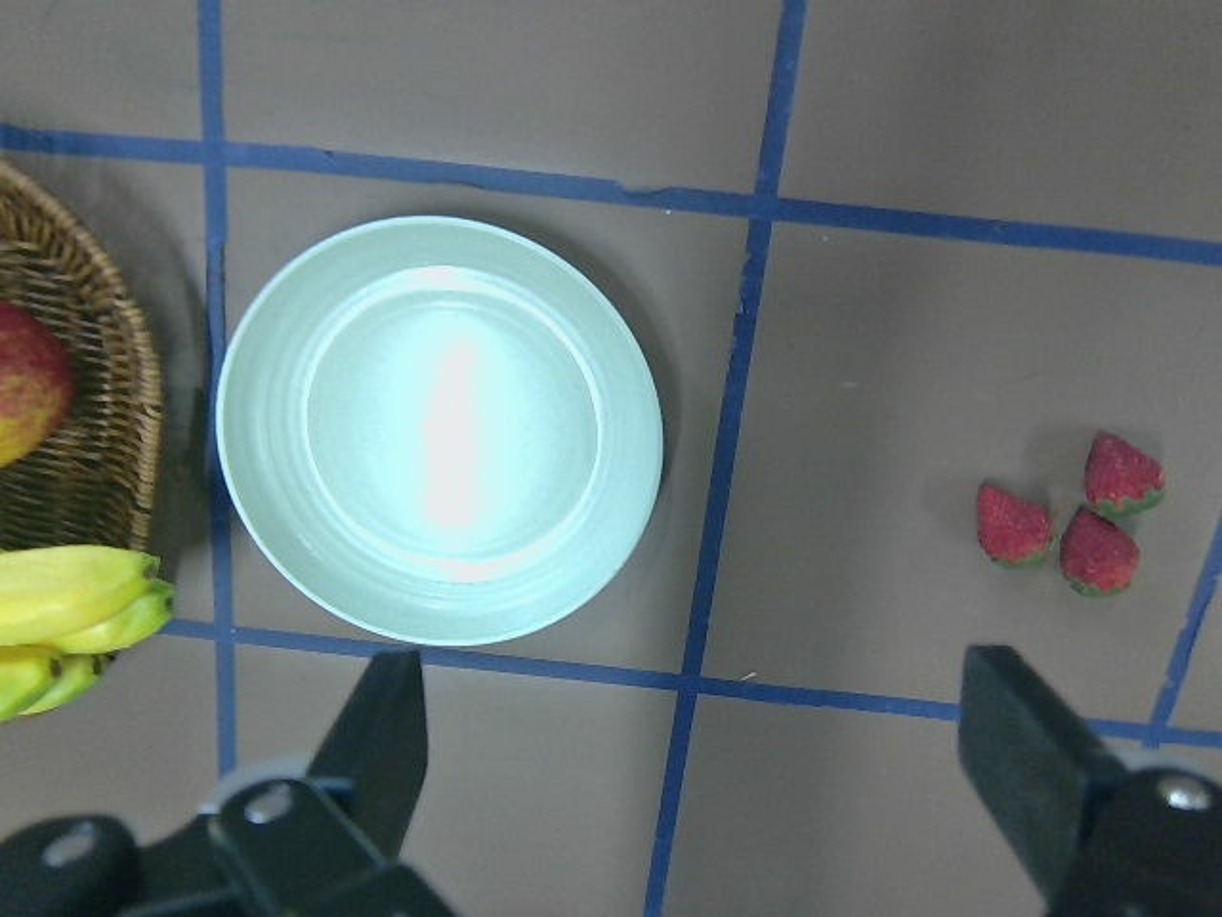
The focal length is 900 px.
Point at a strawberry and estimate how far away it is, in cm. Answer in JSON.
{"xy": [1012, 524], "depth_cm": 39.9}
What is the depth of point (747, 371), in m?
0.41
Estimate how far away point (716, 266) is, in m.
0.39
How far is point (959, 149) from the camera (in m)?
0.38
